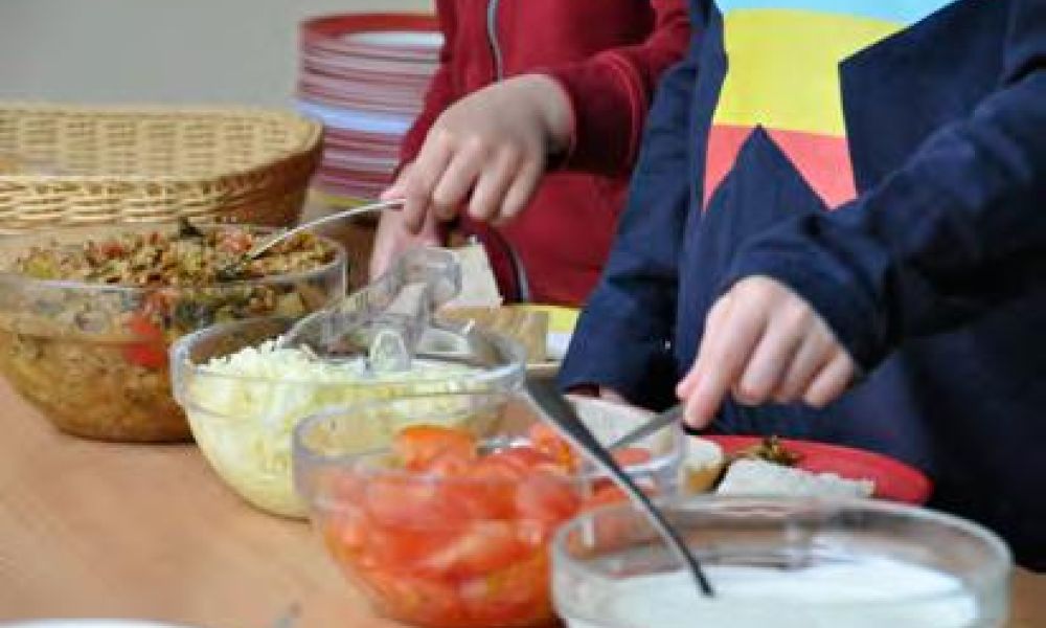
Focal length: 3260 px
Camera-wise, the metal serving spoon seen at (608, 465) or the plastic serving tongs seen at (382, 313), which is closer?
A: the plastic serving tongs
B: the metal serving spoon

B: the metal serving spoon

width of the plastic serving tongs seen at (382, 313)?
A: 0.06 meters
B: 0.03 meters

A: 0.06 meters

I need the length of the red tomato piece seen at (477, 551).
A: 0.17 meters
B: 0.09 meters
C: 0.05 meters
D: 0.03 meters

C: 0.05 meters

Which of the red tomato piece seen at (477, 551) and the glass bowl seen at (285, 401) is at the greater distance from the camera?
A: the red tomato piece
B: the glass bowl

B: the glass bowl

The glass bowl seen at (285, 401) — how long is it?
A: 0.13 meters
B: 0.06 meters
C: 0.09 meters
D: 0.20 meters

D: 0.20 meters

